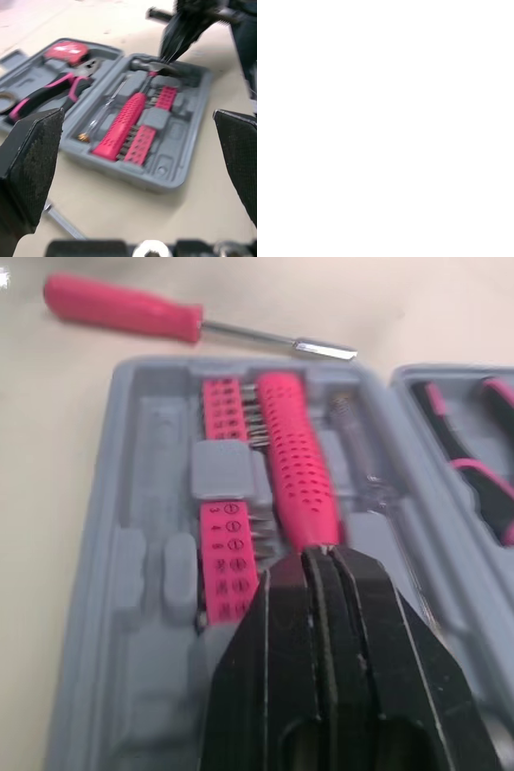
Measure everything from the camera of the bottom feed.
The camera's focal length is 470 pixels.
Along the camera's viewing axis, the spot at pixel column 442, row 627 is 0.14 m out.
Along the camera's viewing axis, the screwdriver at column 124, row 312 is 0.27 m out.
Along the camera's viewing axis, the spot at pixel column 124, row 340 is 0.27 m out.
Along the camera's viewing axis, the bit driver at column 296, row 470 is 0.17 m out.
